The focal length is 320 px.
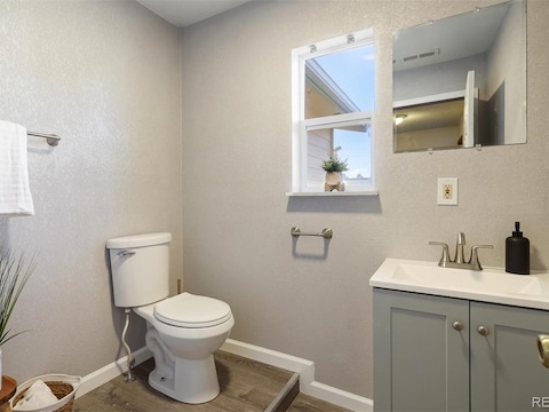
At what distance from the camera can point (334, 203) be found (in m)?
1.80

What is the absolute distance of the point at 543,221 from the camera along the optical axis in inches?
56.7

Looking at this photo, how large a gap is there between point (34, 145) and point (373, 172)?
67.1 inches

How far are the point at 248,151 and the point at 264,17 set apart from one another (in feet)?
2.69

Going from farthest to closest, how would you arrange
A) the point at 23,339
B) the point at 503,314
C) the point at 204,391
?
the point at 204,391 > the point at 23,339 > the point at 503,314

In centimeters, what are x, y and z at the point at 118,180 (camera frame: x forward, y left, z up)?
(180, 93, 15)

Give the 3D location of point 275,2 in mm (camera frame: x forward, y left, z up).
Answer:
(1937, 5, 1226)

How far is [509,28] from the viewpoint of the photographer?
4.90ft

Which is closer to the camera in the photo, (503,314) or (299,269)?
(503,314)

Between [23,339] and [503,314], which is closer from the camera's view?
[503,314]

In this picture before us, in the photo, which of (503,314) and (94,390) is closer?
(503,314)

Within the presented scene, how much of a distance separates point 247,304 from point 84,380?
99 centimetres

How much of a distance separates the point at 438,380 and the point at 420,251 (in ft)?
1.97

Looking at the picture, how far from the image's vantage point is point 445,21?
1.58 meters

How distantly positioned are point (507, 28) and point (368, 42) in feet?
1.93

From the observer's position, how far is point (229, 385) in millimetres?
1738

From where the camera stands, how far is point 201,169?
2.18 meters

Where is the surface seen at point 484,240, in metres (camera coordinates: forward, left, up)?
(1.52, -0.91, -0.15)

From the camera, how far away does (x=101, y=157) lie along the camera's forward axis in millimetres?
1708

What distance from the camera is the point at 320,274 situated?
1.84m

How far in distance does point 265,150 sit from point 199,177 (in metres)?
0.54

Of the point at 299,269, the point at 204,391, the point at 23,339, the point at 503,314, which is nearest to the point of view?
the point at 503,314

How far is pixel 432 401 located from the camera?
3.91 feet
